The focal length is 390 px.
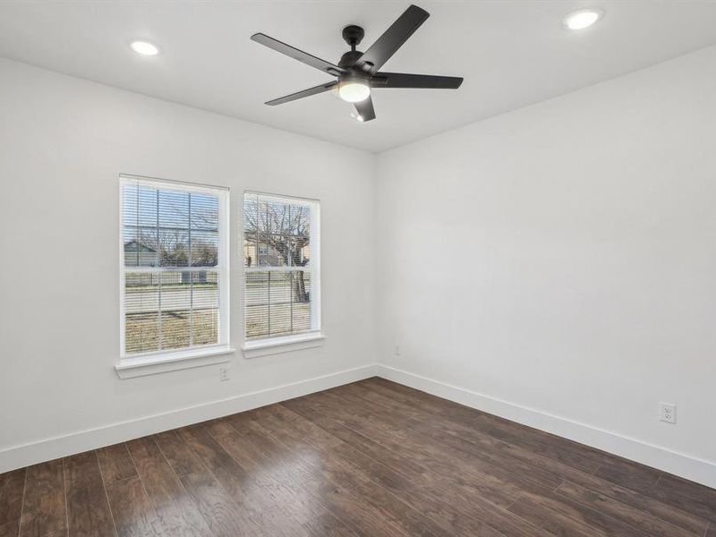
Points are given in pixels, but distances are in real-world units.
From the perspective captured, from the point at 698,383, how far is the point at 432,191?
2.70 m

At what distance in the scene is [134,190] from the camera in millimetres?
3147

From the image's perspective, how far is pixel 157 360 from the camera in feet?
10.5

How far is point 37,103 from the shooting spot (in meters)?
2.70

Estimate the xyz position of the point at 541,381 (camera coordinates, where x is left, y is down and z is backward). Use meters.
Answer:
(-1.56, 0.97, -3.35)

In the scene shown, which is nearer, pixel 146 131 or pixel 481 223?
pixel 146 131

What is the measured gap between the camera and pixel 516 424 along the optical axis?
343cm

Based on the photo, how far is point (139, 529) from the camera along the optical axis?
6.67 feet

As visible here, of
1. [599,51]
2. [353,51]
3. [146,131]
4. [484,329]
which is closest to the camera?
[353,51]

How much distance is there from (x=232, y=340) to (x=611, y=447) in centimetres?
322

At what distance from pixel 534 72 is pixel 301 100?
181 cm

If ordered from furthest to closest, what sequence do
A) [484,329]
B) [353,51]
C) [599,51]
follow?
[484,329] > [599,51] > [353,51]

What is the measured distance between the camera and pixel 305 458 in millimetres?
2785

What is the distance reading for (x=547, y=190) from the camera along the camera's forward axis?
3.32 meters

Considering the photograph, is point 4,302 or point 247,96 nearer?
point 4,302

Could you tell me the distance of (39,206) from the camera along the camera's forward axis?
2.72 m

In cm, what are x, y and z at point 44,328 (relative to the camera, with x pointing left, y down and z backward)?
(223, 43, -272)

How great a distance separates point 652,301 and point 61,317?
166 inches

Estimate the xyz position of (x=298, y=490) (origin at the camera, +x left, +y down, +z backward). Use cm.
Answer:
(37, 137, -239)

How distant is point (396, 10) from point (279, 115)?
1.77 meters

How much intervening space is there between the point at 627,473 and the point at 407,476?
1.48m

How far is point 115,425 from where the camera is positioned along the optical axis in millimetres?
2976

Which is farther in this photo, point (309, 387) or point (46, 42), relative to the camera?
point (309, 387)
